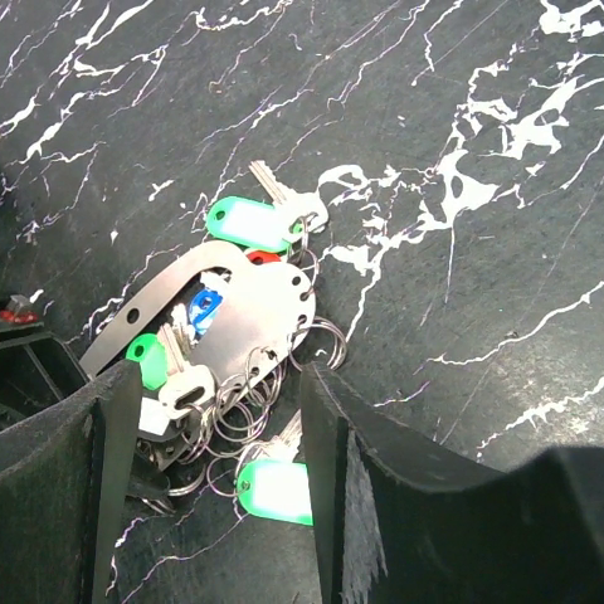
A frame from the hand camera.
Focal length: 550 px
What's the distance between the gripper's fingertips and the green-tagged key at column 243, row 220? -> roughly 12.1 centimetres
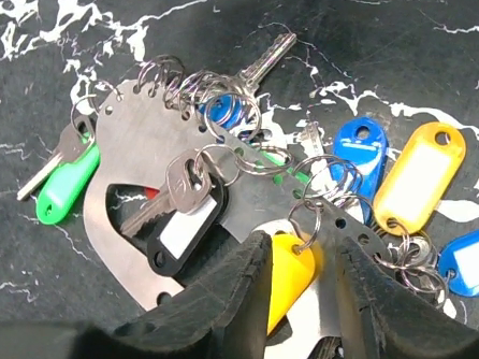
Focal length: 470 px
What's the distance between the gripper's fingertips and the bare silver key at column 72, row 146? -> roughly 13.6 centimetres
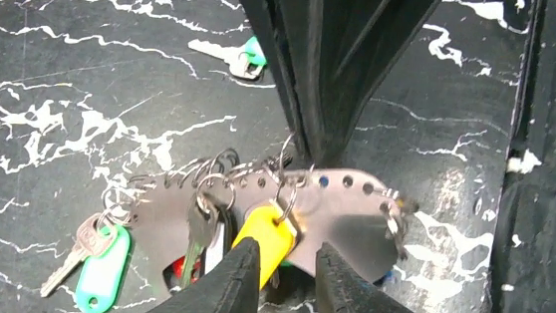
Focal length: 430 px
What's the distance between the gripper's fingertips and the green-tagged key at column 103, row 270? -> roughly 13.0 centimetres
